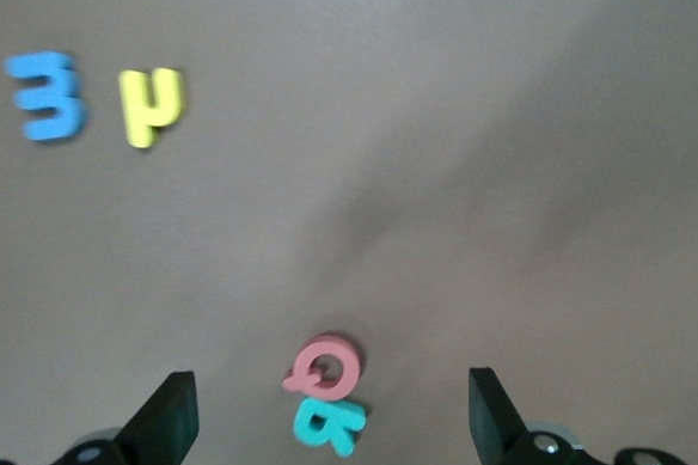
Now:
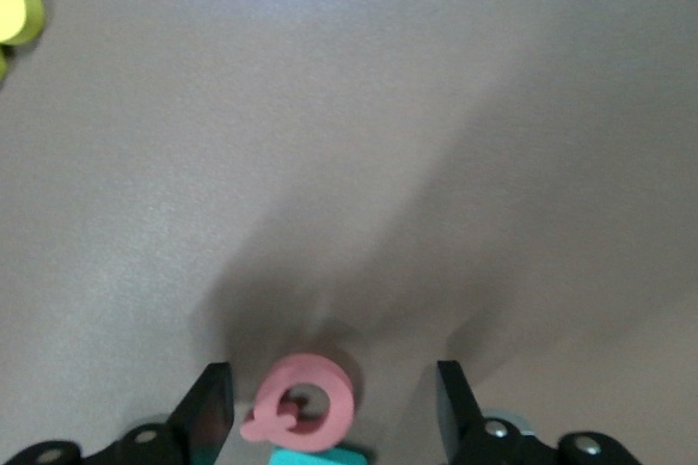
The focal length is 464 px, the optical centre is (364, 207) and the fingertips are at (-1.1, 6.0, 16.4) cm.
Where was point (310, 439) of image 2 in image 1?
[328, 392]
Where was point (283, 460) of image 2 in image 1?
[310, 405]
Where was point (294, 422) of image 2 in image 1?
[318, 380]
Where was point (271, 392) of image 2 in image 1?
[305, 359]
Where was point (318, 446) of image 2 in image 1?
[333, 397]
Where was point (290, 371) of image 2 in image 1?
[319, 345]
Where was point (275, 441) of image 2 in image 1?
[305, 392]
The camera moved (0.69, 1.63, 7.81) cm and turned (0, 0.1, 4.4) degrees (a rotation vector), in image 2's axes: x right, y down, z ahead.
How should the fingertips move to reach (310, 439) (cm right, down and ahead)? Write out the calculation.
Match in image 1: (328, 392)
Lens distortion: small
Corrected for the turn = (328, 392) rotated by (0, -0.1, -4.4) degrees = (341, 394)
Shift in y = 394 − 439 = -45 px
Pixels from centre = 394 − 207 = 187 px
Depth = (focal length × move down − pixels from centre × move ahead) / shift = (464 × 1.63 − 187 × 7.81) / (-45) = (756.32 − 1460.47) / (-45) = -704.15 / (-45) = 15.6 cm
Right of the camera = (x − centre x) × depth / focal length = (310 − 364) × 15.6 / 464 = -1.8 cm
Down from the camera = (y − centre y) × depth / focal length = (439 − 207) × 15.6 / 464 = 7.8 cm
From the fingertips = (right, down, depth) − fingertips = (-1.8, 7.8, 15.6) − (-1.1, 6.0, 16.4) = (-0.7, 1.8, -0.8) cm
Between the fingers? maybe
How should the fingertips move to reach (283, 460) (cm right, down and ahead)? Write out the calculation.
Match in image 1: (310, 405)
Lens distortion: small
Corrected for the turn = (310, 405) rotated by (0, -0.1, -4.4) degrees = (325, 409)
Shift in y = 409 − 460 = -51 px
Pixels from centre = 409 − 207 = 202 px
Depth = (focal length × move down − pixels from centre × move ahead) / shift = (464 × 1.63 − 202 × 7.81) / (-51) = (756.32 − 1577.62) / (-51) = -821.3 / (-51) = 16.1 cm
Right of the camera = (x − centre x) × depth / focal length = (283 − 364) × 16.1 / 464 = -2.8 cm
Down from the camera = (y − centre y) × depth / focal length = (460 − 207) × 16.1 / 464 = 8.8 cm
From the fingertips = (right, down, depth) − fingertips = (-2.8, 8.8, 16.1) − (-1.1, 6.0, 16.4) = (-1.7, 2.8, -0.3) cm
Between the fingers? no
